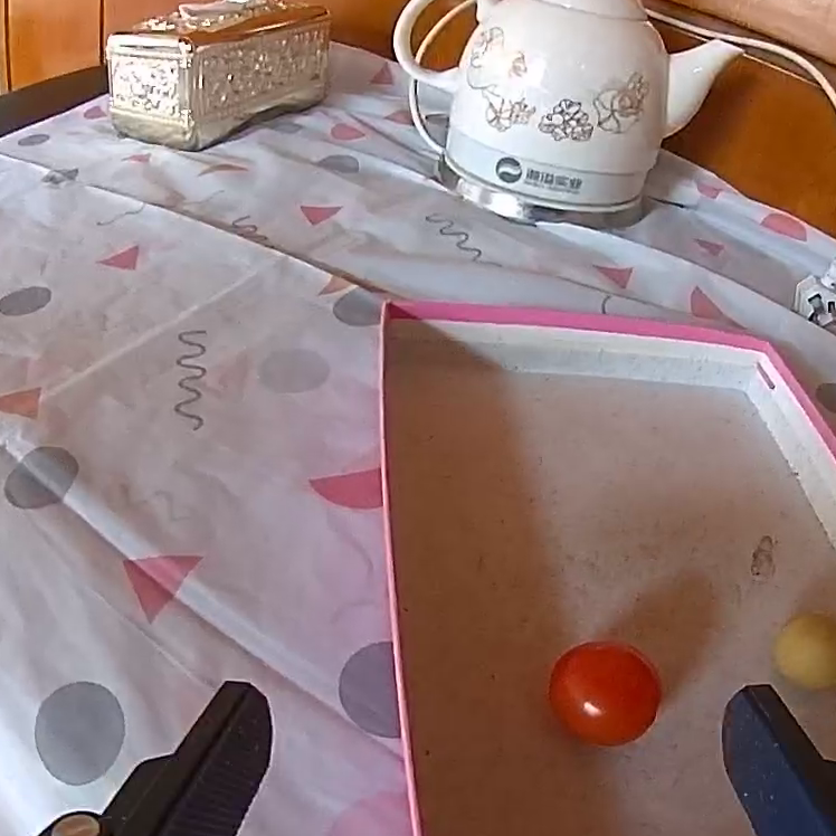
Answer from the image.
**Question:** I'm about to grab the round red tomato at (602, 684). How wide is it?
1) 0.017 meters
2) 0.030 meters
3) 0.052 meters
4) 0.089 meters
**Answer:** 2

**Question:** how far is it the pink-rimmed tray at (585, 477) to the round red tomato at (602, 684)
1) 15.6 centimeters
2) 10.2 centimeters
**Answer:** 2

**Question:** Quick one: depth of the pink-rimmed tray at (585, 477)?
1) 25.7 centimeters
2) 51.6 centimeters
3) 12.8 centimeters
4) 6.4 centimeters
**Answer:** 1

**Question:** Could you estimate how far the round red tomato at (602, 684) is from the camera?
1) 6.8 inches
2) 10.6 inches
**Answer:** 1

